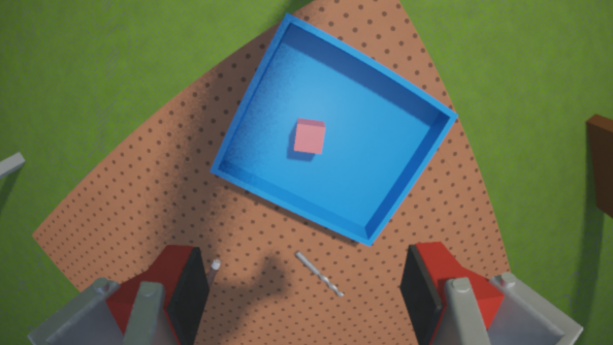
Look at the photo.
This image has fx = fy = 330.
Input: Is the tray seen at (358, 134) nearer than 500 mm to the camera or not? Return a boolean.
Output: true
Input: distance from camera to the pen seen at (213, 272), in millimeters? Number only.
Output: 327
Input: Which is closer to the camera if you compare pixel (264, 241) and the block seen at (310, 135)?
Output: block seen at (310, 135)
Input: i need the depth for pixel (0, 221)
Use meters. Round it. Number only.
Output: 1.21
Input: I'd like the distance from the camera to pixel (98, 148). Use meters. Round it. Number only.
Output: 1.07
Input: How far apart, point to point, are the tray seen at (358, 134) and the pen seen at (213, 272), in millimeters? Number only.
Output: 207
